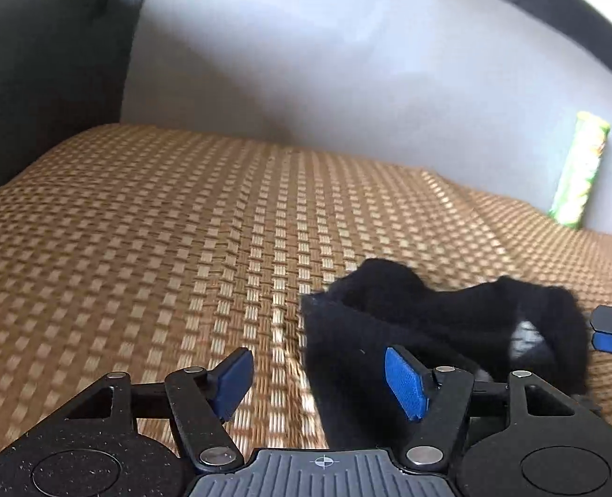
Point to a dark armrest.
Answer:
[16, 82]

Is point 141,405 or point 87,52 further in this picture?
point 87,52

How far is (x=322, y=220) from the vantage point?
318 mm

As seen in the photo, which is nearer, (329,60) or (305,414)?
(305,414)

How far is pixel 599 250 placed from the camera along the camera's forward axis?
1.424 feet

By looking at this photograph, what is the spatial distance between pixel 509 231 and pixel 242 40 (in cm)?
42.5

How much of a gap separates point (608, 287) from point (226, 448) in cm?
51.5

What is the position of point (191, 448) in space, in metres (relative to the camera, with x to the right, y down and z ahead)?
(-0.024, 0.040, 0.059)

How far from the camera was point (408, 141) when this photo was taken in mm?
470

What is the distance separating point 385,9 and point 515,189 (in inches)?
13.83

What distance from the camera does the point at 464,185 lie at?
1.641 ft

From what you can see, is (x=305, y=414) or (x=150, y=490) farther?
(x=305, y=414)

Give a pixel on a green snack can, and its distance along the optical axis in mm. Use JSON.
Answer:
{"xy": [580, 172], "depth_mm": 442}

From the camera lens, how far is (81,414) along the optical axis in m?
0.068

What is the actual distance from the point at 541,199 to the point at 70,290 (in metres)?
0.660

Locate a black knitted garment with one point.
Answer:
[439,327]

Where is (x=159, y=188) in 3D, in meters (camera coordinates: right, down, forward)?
(-0.137, -0.057, 0.305)

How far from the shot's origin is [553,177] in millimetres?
486

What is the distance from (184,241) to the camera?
0.840ft

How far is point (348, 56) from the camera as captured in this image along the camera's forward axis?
408mm
